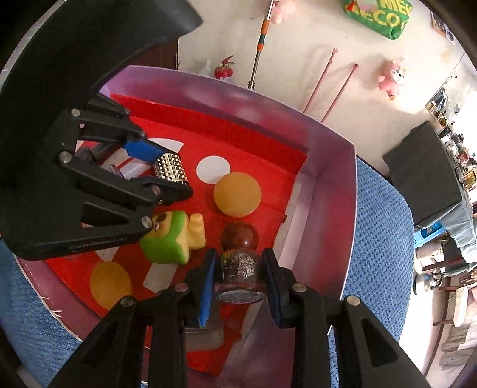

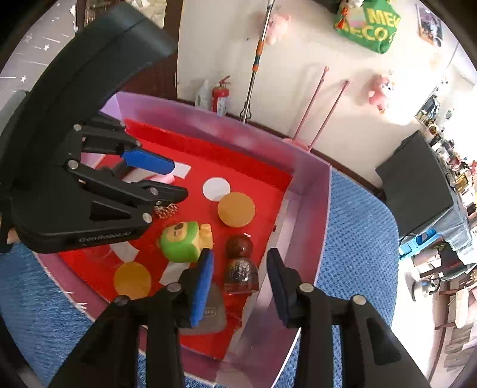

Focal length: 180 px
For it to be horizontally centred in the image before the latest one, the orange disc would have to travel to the right.
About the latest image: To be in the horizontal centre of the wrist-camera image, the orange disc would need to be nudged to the right.
